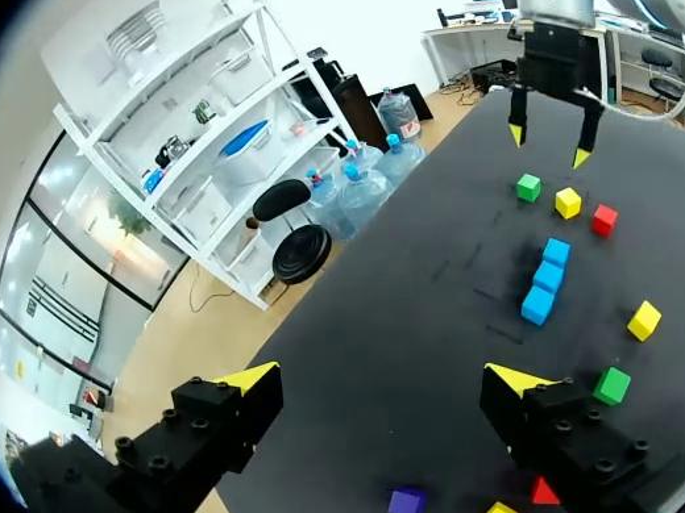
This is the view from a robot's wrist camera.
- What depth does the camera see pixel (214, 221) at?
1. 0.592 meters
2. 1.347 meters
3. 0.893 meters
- 2. 1.347 meters
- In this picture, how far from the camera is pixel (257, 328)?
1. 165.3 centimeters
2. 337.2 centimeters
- 1. 165.3 centimeters
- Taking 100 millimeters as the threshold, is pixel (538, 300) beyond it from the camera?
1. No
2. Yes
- 2. Yes
